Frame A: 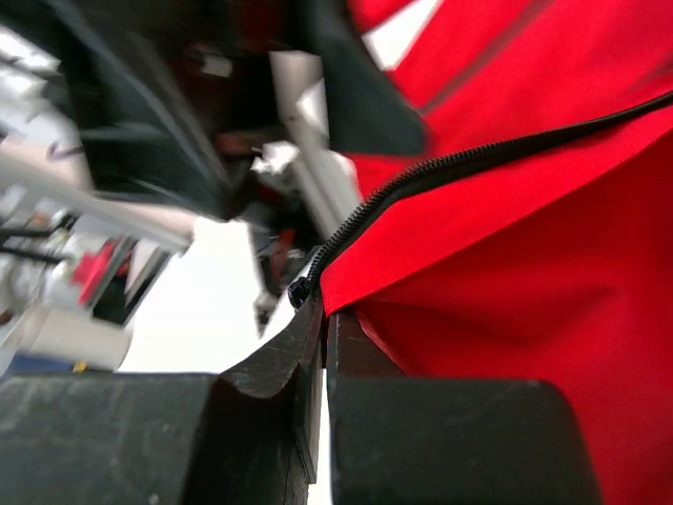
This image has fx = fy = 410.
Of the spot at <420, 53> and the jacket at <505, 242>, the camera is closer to the jacket at <505, 242>.
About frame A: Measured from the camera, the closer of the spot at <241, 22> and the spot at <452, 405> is the spot at <452, 405>.
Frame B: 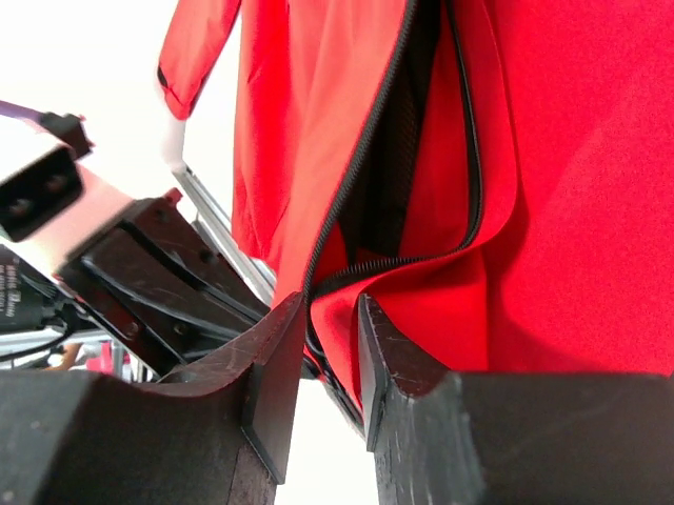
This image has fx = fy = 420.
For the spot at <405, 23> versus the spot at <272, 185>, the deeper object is the spot at <272, 185>.
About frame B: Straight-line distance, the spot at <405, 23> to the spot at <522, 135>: sixty-nine millimetres.
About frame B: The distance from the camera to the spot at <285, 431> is one hundred ten millimetres.
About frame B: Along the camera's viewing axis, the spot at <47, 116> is one hundred ninety-two millimetres out.
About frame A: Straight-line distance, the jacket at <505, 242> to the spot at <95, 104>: one hundred sixty-two millimetres.
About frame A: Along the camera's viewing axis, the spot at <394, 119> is one hundred seventy-five millimetres out.
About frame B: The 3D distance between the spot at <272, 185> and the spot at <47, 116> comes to one hundred eighty-seven millimetres.
